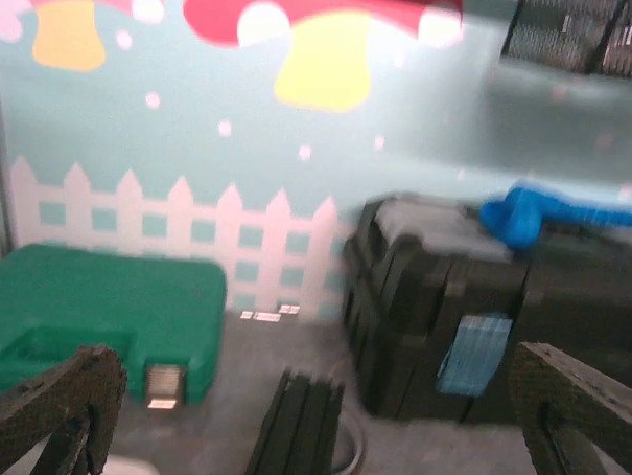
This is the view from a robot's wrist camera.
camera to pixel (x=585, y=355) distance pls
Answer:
Roughly 37.4 cm.
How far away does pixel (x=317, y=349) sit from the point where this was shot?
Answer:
Roughly 49.0 cm.
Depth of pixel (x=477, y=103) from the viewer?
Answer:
Roughly 47.9 cm.
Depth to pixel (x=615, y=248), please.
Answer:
Roughly 39.5 cm.
